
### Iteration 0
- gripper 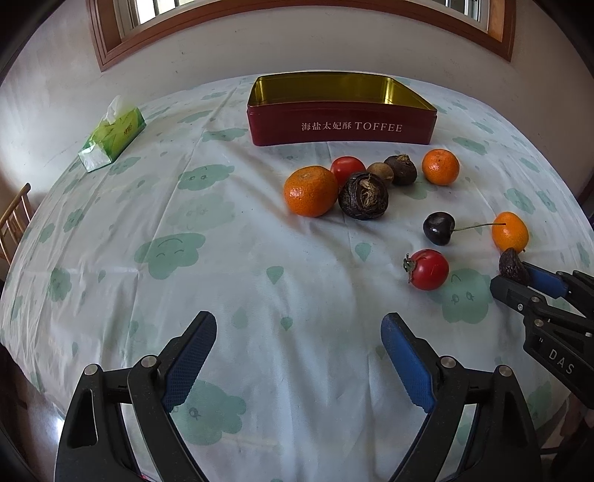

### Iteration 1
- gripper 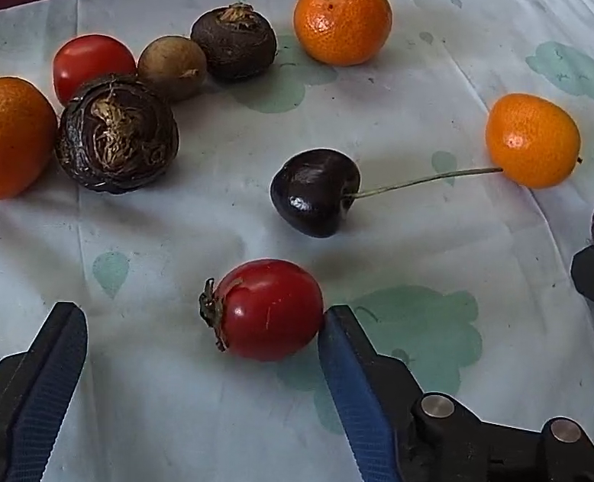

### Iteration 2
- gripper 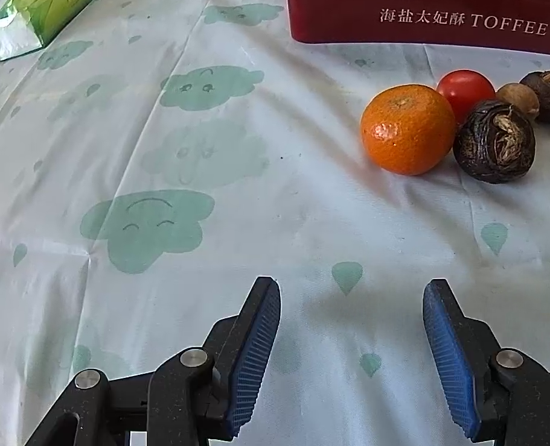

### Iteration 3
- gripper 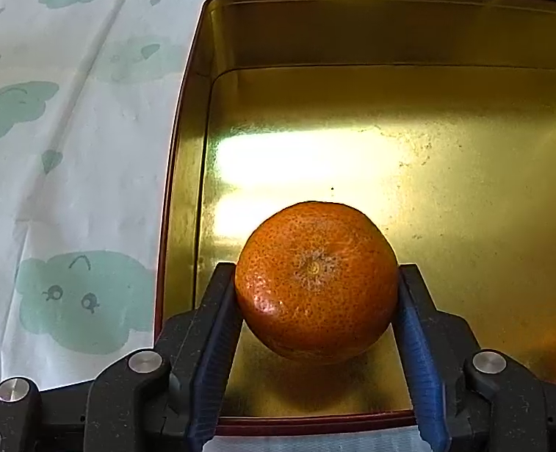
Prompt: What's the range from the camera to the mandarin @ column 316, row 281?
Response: 102 mm

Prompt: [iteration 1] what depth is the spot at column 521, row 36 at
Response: 232 mm

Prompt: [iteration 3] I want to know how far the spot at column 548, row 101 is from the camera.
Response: 211 mm

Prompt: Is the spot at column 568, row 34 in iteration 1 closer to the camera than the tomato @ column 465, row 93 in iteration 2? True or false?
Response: false

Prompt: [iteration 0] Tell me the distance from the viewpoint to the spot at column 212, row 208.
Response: 193 mm

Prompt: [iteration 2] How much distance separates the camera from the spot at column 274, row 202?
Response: 162 mm

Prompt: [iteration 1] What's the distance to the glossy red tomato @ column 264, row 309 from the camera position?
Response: 115 mm

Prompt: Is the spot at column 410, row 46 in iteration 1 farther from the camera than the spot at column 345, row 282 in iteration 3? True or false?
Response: true

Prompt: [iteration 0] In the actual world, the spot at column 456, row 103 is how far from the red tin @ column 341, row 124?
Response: 446 mm

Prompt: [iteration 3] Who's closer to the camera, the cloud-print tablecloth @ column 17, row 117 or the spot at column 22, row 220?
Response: the spot at column 22, row 220

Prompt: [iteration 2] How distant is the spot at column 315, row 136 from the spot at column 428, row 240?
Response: 76 mm

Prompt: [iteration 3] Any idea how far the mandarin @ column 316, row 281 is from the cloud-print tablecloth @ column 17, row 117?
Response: 204 mm

